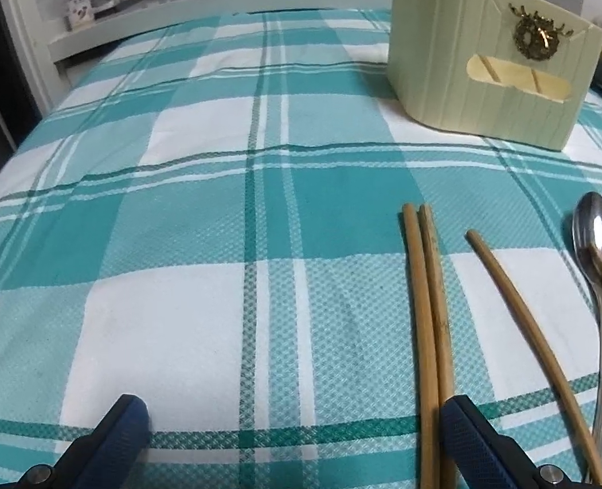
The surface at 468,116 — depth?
The camera is separated from the surface at 468,116 by 23.0 cm.
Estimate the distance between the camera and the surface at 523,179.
Looking through the camera, the surface at 523,179 is about 20.5 cm away.
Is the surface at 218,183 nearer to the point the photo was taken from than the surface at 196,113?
Yes.
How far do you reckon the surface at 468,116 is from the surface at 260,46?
The estimated distance from the surface at 260,46 to the surface at 468,116 is 27.6 cm.
